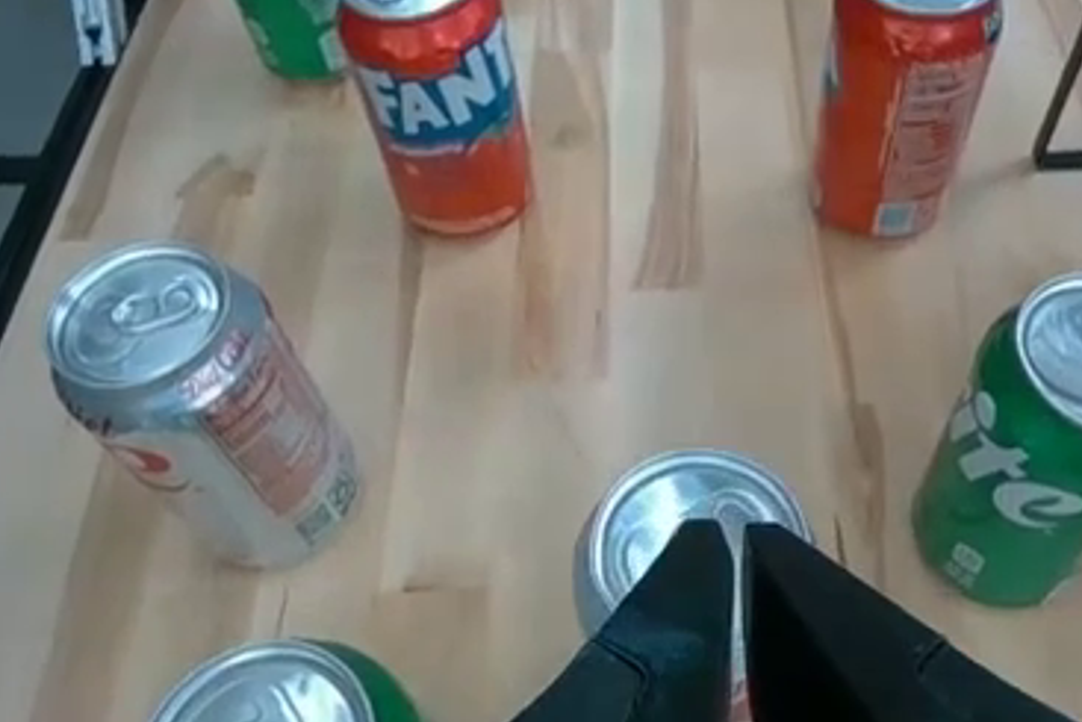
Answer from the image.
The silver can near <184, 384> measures 0.062m across.
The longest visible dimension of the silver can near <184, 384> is 0.123m.
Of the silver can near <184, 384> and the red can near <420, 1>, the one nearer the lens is the silver can.
